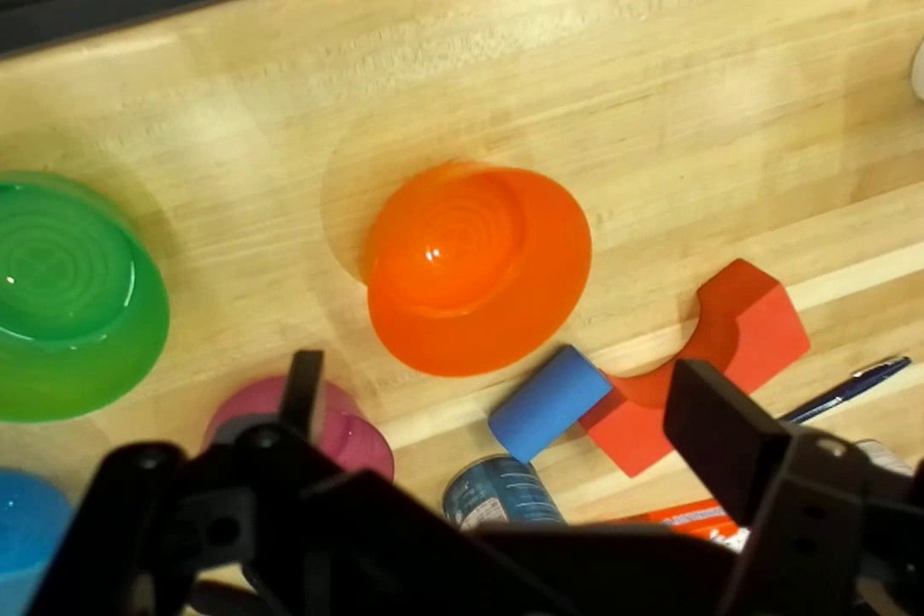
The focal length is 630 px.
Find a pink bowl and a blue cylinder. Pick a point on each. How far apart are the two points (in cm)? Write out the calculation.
Pink bowl: at (352, 435), depth ~ 37.6 cm
Blue cylinder: at (548, 403), depth ~ 39.3 cm
Difference across the image ~ 12.3 cm
Depth difference = 39.3 - 37.6 = 1.7 cm
Total distance = sqrt(difference across the image**2 + depth difference**2) = sqrt(12.3**2 + 1.7**2) = 12.4 cm
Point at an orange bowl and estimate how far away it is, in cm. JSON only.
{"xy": [482, 269], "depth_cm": 36.3}
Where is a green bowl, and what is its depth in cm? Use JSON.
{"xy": [9, 296], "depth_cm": 30.4}
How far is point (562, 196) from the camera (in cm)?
30.2
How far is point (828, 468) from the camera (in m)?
0.108
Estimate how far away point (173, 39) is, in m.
0.268
